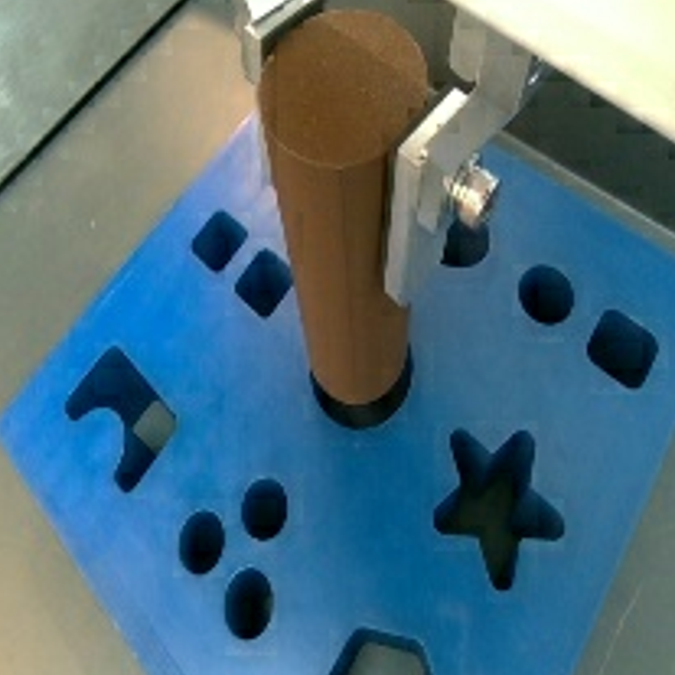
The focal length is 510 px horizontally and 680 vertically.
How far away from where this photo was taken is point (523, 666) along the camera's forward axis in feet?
0.564

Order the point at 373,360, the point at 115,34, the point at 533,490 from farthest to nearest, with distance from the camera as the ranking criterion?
the point at 115,34
the point at 533,490
the point at 373,360

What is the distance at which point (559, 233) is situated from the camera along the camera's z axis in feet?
0.756

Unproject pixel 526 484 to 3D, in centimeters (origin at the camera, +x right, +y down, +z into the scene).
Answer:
(7.3, 4.2, 19.9)

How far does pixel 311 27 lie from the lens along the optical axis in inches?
4.84

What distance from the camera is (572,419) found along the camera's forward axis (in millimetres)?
200

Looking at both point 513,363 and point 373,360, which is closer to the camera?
point 373,360

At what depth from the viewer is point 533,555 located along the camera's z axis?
18.4cm

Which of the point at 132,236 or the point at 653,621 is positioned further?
the point at 132,236

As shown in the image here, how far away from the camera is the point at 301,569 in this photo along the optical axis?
0.190 meters

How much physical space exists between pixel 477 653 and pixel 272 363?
11.4cm

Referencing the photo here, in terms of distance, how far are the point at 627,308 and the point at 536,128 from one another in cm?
12.5

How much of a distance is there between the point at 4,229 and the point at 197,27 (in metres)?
0.185

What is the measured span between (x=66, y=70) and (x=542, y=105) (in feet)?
1.102

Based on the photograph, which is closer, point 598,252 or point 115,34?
point 598,252

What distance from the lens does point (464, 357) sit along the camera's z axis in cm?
21.4

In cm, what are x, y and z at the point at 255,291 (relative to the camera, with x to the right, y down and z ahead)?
(-4.1, -1.7, 25.3)

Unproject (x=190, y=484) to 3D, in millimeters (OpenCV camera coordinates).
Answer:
(-60, 45, 206)

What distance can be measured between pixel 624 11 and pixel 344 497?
15.9cm

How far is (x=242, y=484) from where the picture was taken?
0.204m

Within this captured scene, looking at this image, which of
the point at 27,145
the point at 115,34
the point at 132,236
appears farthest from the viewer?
the point at 115,34

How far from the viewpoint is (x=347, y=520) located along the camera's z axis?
0.195 m

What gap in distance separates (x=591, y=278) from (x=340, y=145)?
156mm
